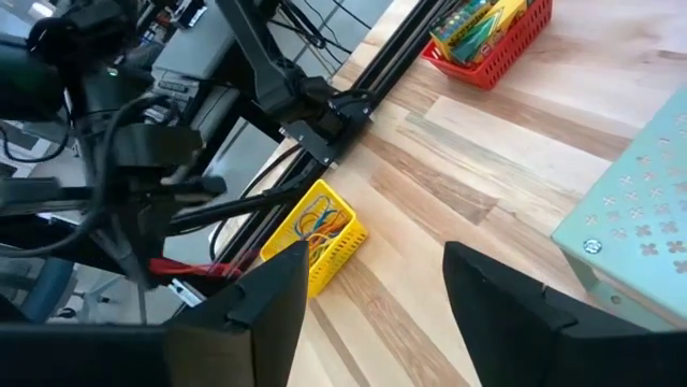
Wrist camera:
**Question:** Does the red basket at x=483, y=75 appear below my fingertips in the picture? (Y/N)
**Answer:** N.

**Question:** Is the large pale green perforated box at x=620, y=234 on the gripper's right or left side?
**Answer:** I'd say right.

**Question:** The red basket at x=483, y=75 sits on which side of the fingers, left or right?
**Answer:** Right, no doubt.

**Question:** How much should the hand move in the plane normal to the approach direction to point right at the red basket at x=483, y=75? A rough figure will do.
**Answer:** Aligning the claw with the red basket at x=483, y=75 in the gripper's own frame takes 17 centimeters right and 4 centimeters up.

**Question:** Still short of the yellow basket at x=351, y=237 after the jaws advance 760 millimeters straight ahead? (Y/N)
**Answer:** N

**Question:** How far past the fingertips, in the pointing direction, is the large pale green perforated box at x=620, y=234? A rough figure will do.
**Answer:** Around 9 centimeters to go.

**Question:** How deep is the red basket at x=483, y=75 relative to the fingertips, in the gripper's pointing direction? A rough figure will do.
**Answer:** Approximately 38 centimeters.

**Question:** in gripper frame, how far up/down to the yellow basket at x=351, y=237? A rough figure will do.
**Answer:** In the gripper frame, the vertical correction needed to align with the yellow basket at x=351, y=237 is 16 centimeters down.

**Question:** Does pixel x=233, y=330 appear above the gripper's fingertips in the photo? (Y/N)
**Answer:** N.

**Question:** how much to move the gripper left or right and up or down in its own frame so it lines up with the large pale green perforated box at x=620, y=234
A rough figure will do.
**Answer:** It's 15 centimeters right and 4 centimeters down in the gripper's frame.

